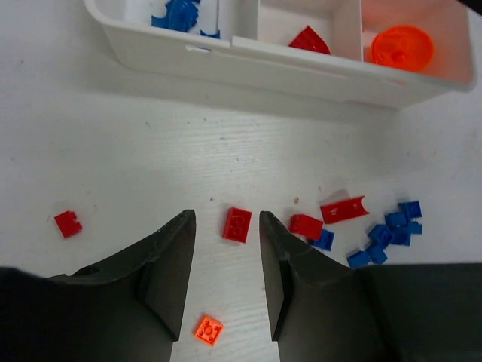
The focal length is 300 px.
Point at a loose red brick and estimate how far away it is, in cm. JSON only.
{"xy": [237, 225], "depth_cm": 21.8}
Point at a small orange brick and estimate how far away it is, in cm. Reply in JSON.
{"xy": [208, 330], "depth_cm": 20.8}
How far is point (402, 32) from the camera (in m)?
0.253
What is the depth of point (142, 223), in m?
0.208
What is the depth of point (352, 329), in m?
0.042
